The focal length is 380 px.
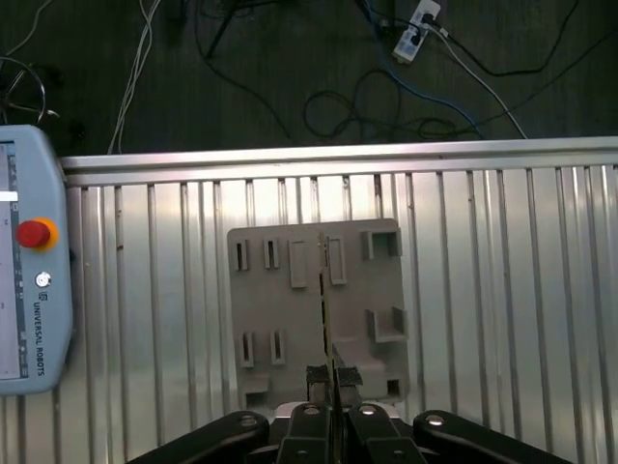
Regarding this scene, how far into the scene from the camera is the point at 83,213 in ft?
1.514

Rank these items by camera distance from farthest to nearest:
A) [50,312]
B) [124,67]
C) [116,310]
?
[124,67]
[116,310]
[50,312]

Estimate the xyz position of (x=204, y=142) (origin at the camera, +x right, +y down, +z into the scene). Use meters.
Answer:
(-0.362, -0.326, 1.319)

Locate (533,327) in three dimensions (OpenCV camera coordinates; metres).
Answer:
(0.285, 0.114, 0.480)

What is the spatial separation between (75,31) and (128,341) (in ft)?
4.480

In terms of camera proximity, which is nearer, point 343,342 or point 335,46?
point 343,342

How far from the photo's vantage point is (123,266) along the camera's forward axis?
18.27 inches

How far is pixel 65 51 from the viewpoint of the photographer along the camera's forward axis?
1328mm

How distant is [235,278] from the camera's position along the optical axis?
45.6 cm

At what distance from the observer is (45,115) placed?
1.291 m

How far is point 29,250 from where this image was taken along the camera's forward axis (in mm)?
413

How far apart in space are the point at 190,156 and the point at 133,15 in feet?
3.960

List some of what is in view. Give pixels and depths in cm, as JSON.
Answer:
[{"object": "pale blue teach pendant", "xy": [29, 280], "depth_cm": 41.2}, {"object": "white power strip", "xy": [414, 23], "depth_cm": 134.0}]

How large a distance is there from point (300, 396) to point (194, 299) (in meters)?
0.173

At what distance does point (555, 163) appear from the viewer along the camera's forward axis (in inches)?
19.30

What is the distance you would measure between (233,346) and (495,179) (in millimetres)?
390

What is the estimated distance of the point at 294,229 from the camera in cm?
46.1

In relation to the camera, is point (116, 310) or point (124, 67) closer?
point (116, 310)
